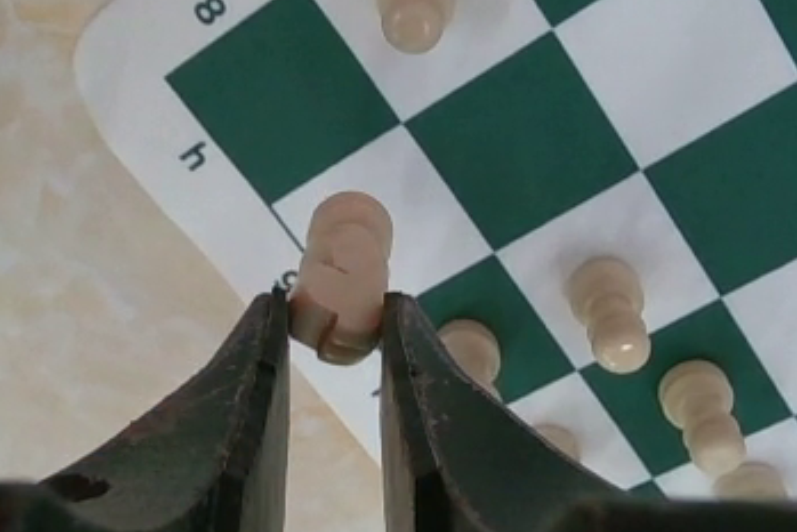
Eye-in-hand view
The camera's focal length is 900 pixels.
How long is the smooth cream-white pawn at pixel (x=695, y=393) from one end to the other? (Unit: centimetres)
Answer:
2.7 centimetres.
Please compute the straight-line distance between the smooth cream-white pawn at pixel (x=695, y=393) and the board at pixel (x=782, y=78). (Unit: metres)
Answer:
0.073 metres.
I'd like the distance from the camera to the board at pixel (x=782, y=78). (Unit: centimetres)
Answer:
18.3 centimetres.
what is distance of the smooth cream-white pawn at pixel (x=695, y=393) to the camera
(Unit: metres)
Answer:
0.202 metres.
